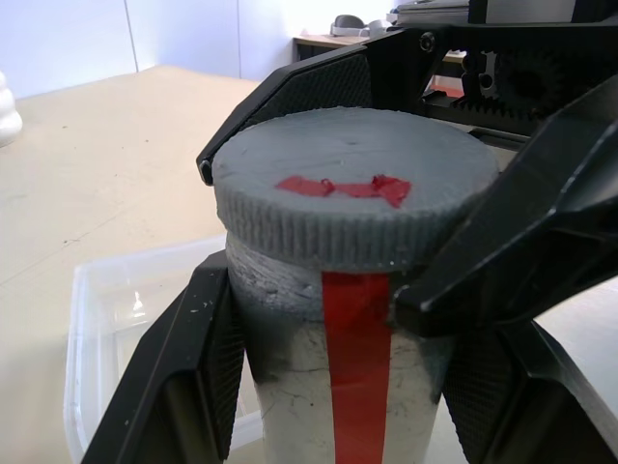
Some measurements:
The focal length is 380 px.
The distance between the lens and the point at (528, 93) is four inches.
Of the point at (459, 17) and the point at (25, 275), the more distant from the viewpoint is the point at (25, 275).
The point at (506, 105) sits four inches from the camera.
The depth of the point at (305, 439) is three inches.
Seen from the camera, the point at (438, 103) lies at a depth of four inches.
